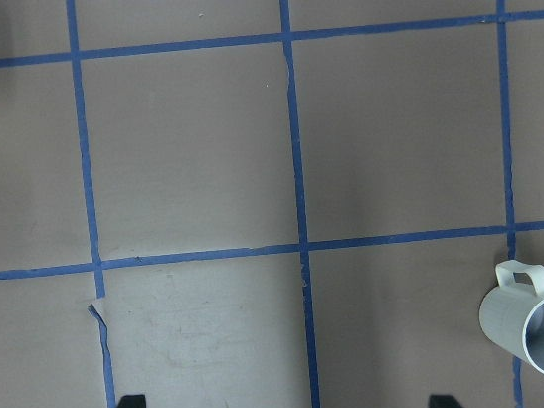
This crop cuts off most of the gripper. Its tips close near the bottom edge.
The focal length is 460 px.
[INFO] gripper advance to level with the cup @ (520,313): 29.9 cm
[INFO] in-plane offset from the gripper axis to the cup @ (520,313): Right 25.8 cm; down 5.0 cm
